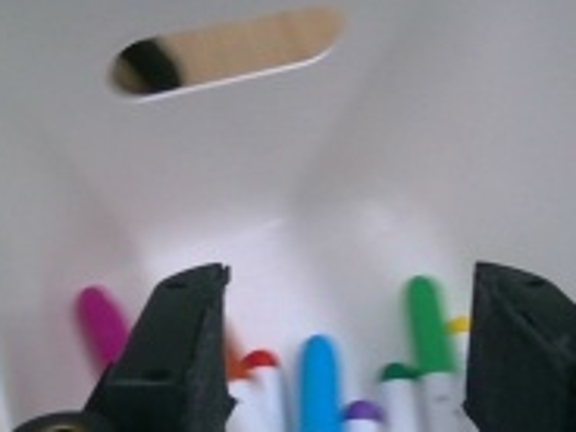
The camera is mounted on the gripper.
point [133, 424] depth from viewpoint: 7.0 cm
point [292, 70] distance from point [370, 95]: 3.9 cm
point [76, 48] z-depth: 20.8 cm
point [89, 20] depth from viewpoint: 20.3 cm
